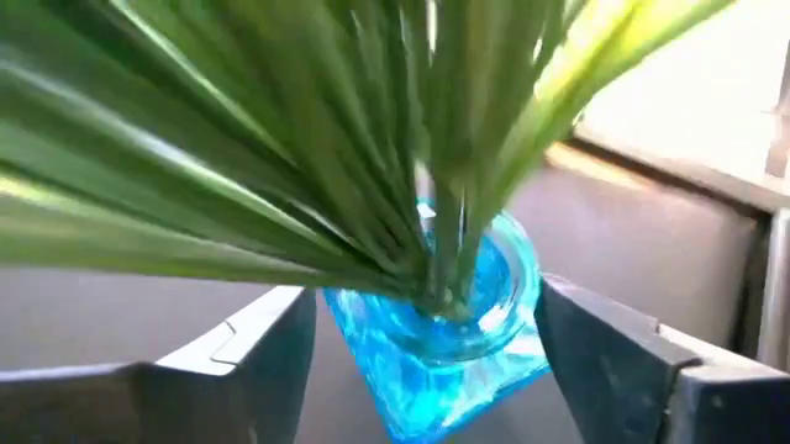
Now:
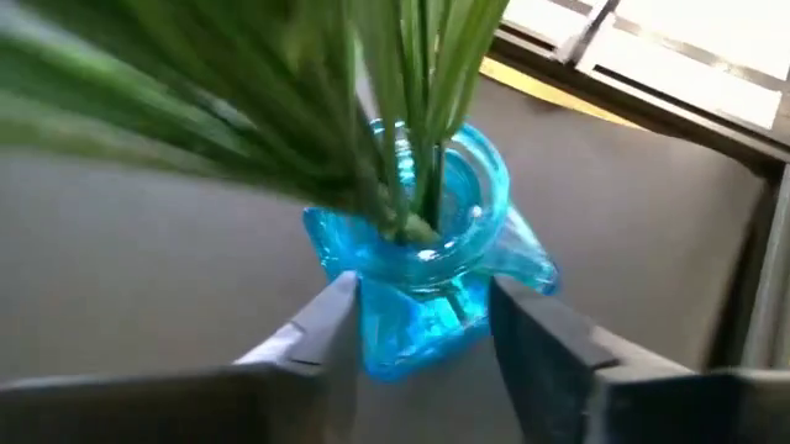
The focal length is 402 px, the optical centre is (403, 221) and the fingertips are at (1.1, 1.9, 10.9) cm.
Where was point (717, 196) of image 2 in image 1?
[711, 244]
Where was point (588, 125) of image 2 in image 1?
[583, 184]
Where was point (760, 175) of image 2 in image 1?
[750, 218]
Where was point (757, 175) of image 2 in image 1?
[747, 219]
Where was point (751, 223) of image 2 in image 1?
[745, 272]
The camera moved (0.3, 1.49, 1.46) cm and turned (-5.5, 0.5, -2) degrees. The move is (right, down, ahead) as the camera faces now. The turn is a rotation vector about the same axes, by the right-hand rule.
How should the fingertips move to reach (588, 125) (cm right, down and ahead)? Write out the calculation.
In image 1: (583, 184)
Lens distortion: small
Without the rotation = (583, 184) rotated by (5.5, -0.5, 2) degrees = (583, 151)
Shift in y = 151 − 125 = 26 px
Pixels from centre = 151 − 221 = -70 px
Depth = (focal length × move down − pixels from centre × move ahead) ÷ shift = (402 × 1.49 − (-70) × 1.46) ÷ 26 = (598.98 − (-102.2)) ÷ 26 = 701.18 ÷ 26 = 27.0 cm
Right of the camera = (x − centre x) × depth ÷ focal length = (588 − 403) × 27.0 ÷ 402 = 12.4 cm
Down from the camera = (y − centre y) × depth ÷ focal length = (125 − 221) × 27.0 ÷ 402 = -6.4 cm
Offset = (right, down, depth) − fingertips = (12.4, -6.4, 27.0) − (1.1, 1.9, 10.9) = (11.3, -8.3, 16.1) cm
Between the fingers? no
